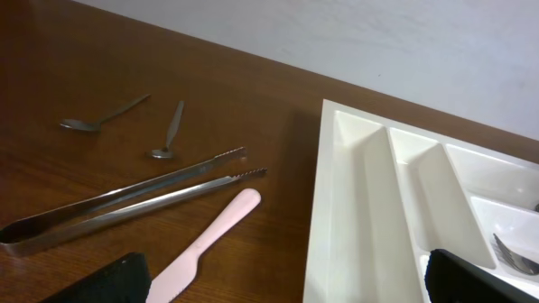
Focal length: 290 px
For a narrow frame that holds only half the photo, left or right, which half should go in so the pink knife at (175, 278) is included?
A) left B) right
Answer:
A
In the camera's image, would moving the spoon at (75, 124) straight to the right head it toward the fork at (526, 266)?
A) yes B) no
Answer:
A
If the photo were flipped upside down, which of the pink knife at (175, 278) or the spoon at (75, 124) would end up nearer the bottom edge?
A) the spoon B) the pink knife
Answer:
A
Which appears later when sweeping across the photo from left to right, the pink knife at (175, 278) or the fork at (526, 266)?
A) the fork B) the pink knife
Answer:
A
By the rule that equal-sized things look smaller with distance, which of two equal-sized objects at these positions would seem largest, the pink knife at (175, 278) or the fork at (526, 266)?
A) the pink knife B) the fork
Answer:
A
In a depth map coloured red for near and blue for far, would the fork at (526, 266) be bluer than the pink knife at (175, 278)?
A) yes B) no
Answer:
A
